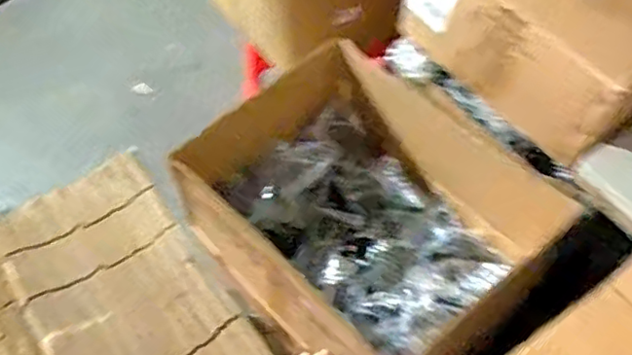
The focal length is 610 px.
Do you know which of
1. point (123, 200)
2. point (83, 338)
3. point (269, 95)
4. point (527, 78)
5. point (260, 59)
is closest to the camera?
point (527, 78)

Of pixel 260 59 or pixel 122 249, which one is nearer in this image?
pixel 122 249

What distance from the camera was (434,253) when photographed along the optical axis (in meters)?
1.043

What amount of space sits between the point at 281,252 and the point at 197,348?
0.770 ft

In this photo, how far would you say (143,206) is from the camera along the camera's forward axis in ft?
4.067

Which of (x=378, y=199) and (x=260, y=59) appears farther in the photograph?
(x=260, y=59)

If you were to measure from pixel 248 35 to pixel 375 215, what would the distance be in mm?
582

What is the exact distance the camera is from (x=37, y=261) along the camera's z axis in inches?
46.79

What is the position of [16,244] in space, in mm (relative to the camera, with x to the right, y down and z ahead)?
(-599, 135, 1211)

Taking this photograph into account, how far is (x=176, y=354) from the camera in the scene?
1062 millimetres

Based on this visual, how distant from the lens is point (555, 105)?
86.7 centimetres

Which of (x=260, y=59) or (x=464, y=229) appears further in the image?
(x=260, y=59)

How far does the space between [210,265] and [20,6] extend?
6.095ft

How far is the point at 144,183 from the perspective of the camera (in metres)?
1.274

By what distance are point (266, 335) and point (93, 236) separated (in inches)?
16.08

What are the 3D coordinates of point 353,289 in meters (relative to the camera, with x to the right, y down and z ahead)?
(0.061, 0.185, 0.996)

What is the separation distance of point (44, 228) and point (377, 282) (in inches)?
27.02

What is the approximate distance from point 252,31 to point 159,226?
1.641 feet

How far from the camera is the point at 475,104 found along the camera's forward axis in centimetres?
94.3

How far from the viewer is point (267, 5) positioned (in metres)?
1.360

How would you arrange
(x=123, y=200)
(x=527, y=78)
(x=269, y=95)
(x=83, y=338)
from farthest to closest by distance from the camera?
(x=123, y=200)
(x=83, y=338)
(x=269, y=95)
(x=527, y=78)

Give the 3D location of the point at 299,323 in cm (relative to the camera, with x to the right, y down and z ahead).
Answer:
(-2.4, 20.9, 86.0)

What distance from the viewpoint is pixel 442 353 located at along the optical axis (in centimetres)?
81.3
